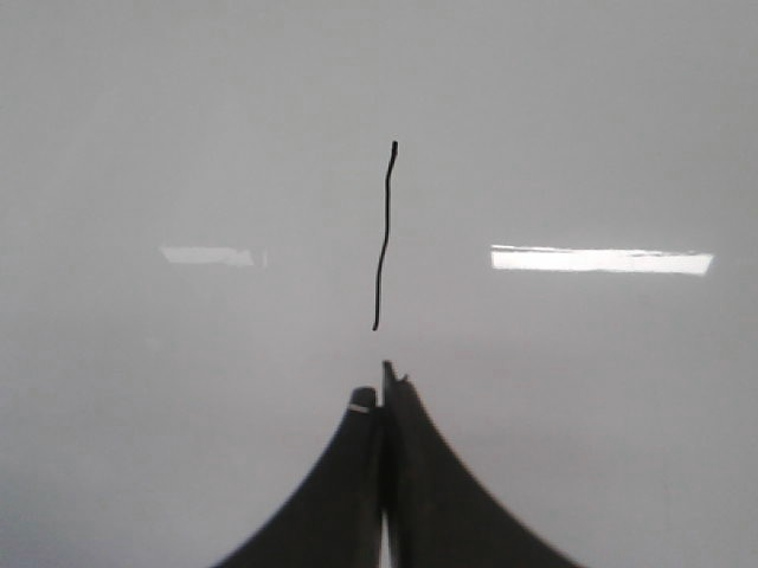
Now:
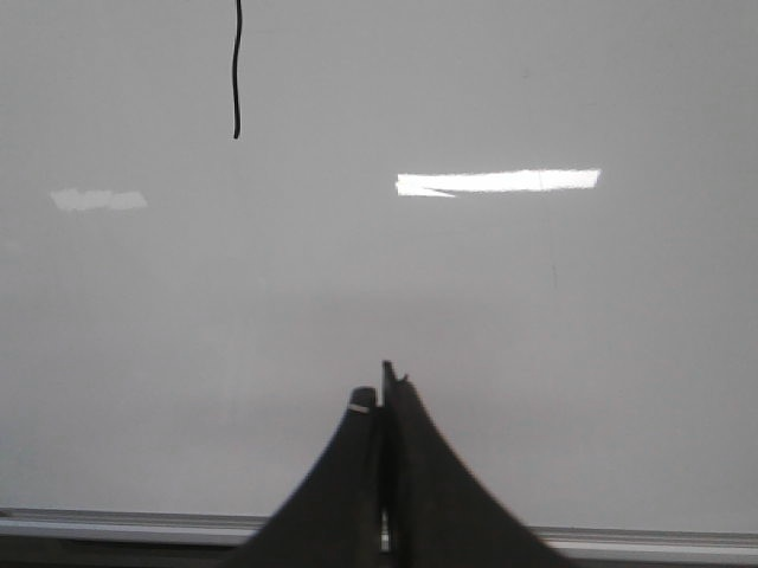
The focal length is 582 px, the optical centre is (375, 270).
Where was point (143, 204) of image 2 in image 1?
[291, 379]
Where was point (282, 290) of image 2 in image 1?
hidden
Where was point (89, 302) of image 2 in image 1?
[236, 460]
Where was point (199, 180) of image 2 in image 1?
[340, 364]
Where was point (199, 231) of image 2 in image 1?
[336, 409]
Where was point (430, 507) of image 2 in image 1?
on the gripper
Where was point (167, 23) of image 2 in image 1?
[325, 228]
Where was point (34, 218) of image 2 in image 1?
[199, 381]
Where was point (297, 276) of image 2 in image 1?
hidden
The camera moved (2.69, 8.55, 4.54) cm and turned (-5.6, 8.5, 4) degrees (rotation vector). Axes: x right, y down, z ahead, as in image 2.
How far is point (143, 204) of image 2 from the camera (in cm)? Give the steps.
Match in image 1: (291, 379)
Lens distortion: small
Without the rotation = (291, 379) rotated by (5.6, -8.5, -4) degrees = (208, 332)
Disparity in y = 332 - 204 = 128 px
Pixels from centre = 332 - 270 = 62 px
Depth = (focal length * move down - pixels from centre * move ahead) / disparity = (582 * 8.55 - 62 * 4.54) / 128 = (4976.1 - 281.48) / 128 = 4694.62 / 128 = 36.7 cm
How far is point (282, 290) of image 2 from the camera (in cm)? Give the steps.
Match in image 1: hidden, so can't triangulate
Estimated depth ~ 36.0 cm
